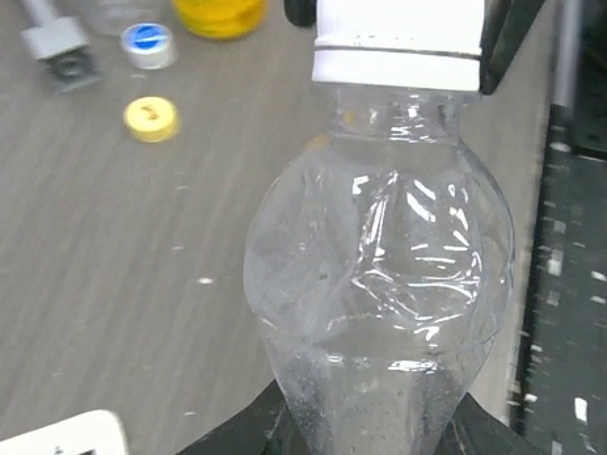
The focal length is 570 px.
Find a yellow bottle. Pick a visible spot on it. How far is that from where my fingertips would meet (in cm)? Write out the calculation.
Where the fingertips would meet: at (362, 374), depth ~ 14.9 cm
Yellow bottle: at (222, 13), depth ~ 39.8 cm
Forward = object depth - fingertip depth = 39.8 - 14.9 = 24.9 cm
Right of the fingertips ~ -10.5 cm
Down from the fingertips ~ -22.4 cm
Distance = sqrt(forward**2 + right**2 + down**2) = sqrt(24.9**2 + (-10.5)**2 + (-22.4)**2) = 35.1 cm
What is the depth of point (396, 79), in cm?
9.4
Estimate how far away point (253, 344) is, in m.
0.329
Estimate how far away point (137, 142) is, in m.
0.380
